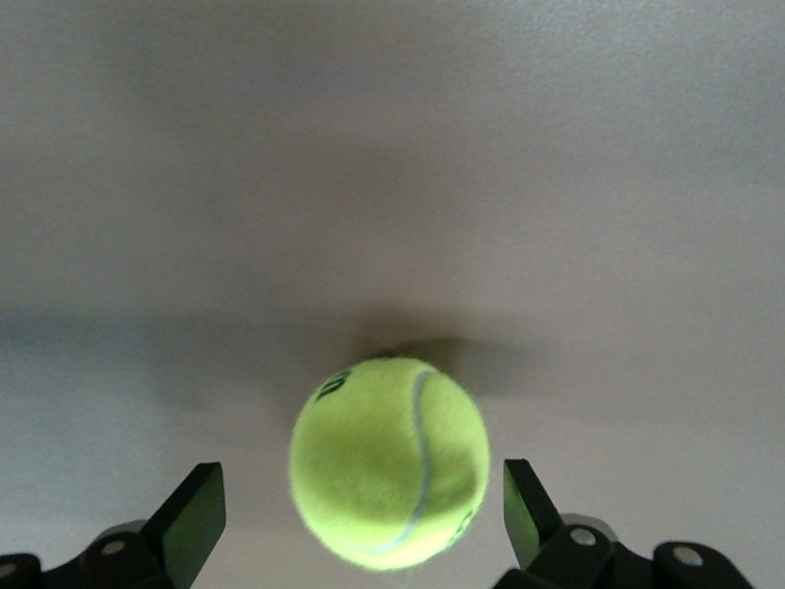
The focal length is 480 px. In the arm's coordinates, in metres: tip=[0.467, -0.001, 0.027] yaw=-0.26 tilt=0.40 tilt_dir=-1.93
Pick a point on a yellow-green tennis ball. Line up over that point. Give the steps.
Yellow-green tennis ball: at (390, 454)
Where the gripper would land: (364, 469)
Gap right in the image ≈ 0.011 m
Gap up in the image ≈ 0.029 m
Image right, in the arm's axes = (cos(yaw), sin(yaw)) = (cos(-0.26), sin(-0.26)) = (0.966, -0.257)
Image up, in the arm's axes = (-sin(yaw), cos(yaw)) = (0.257, 0.966)
Move = gap right × image right + gap up × image up = 0.011 × (0.966, -0.257) + 0.029 × (0.257, 0.966) = (0.018, 0.025) m
New position = tip + move = (0.467, -0.001) + (0.018, 0.025) = (0.485, 0.024) m
Length of the move = √(0.018² + 0.025²) = 0.031 m
Lined up to begin with (within 0.02 m)? 0.031 ≥ 0.02, so no
